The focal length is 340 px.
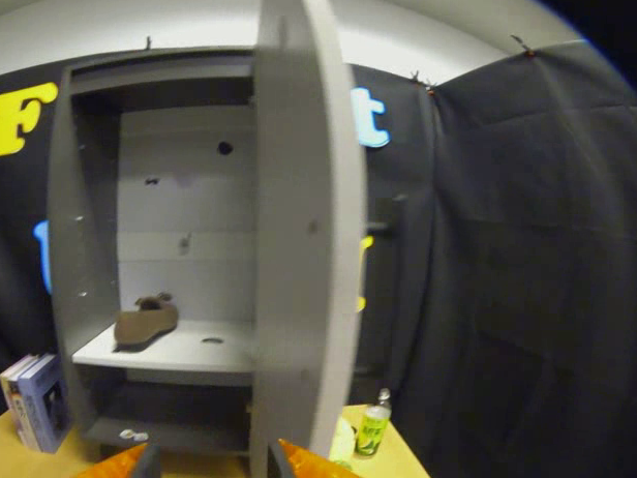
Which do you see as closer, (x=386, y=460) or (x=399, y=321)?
(x=386, y=460)

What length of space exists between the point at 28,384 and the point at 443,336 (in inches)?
53.94

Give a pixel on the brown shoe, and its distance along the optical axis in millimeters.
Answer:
(145,320), 536 millimeters

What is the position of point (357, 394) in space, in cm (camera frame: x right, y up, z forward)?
(19.6, -71.1, 126.4)

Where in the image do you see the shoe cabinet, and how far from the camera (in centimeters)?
(169, 227), 67.1 centimeters

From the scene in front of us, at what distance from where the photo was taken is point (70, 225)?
1.545ft

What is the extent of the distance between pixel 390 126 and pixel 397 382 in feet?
3.95

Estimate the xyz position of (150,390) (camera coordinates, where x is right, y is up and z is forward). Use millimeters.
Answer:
(-384, -407, 649)

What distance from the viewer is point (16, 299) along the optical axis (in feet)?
2.35

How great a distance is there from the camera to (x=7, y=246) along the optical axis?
723 millimetres

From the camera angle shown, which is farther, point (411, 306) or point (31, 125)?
point (411, 306)

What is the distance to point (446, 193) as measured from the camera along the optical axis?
1.34 meters

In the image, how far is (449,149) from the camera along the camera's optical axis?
4.356 feet

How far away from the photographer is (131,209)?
2.131 ft

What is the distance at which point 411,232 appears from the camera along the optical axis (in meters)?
1.32

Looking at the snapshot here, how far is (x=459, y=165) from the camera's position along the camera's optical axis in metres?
1.27

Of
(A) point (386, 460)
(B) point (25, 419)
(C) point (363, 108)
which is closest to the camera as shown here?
(B) point (25, 419)

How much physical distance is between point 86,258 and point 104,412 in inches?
15.58

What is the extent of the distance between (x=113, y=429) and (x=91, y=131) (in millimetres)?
697
